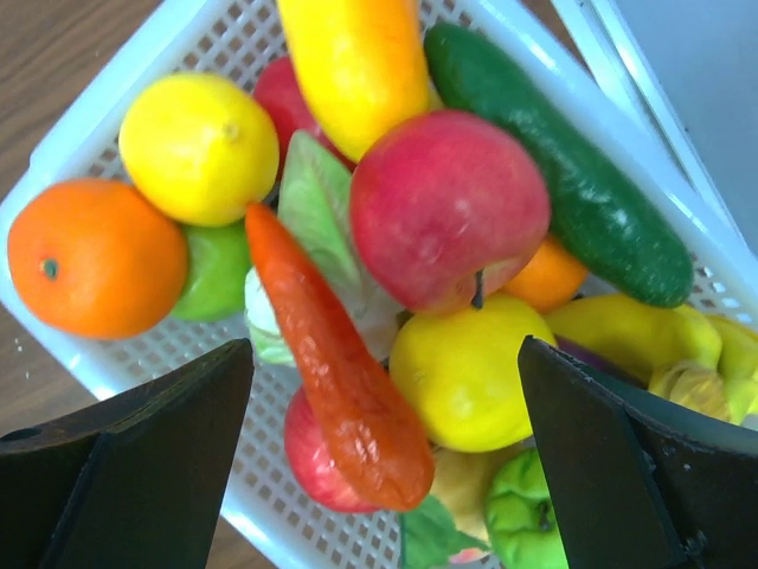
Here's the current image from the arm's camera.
If the cucumber seen at (569, 178) and the orange carrot seen at (339, 368) traded places, would the cucumber seen at (569, 178) end up to the left or right of the orange carrot seen at (339, 368)? left
If a horizontal line swept up the image from its bottom edge, which would it touch first, the orange carrot seen at (339, 368) or the red apple seen at (450, 209)? the orange carrot
If the red apple seen at (450, 209) slides right in the image, does the sideways gap between it and the cucumber seen at (569, 178) get smaller? yes
